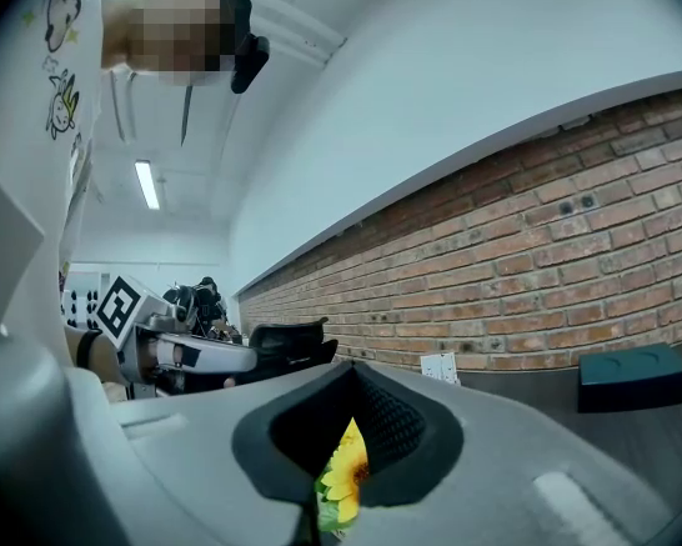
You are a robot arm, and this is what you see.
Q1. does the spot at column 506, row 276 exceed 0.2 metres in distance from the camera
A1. Yep

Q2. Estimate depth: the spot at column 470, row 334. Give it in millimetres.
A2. 537

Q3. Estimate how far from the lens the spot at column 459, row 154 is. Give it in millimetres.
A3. 430

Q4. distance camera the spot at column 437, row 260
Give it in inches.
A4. 24.5

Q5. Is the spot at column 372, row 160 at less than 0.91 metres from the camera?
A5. Yep

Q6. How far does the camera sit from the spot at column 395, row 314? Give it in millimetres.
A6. 775

